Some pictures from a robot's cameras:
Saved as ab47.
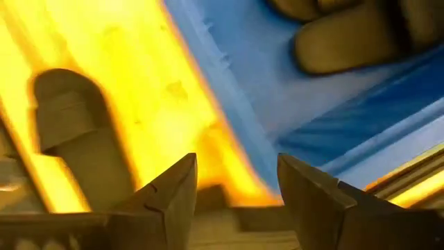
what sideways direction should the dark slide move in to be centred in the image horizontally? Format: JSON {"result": "right"}
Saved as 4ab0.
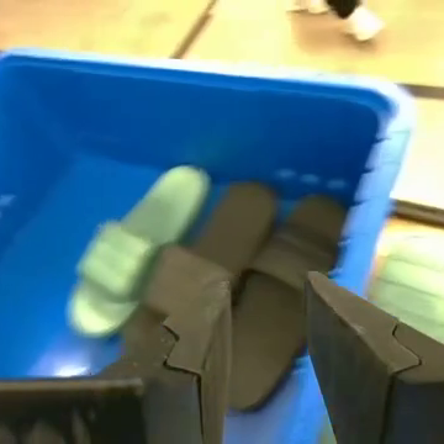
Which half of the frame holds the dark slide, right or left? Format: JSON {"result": "right"}
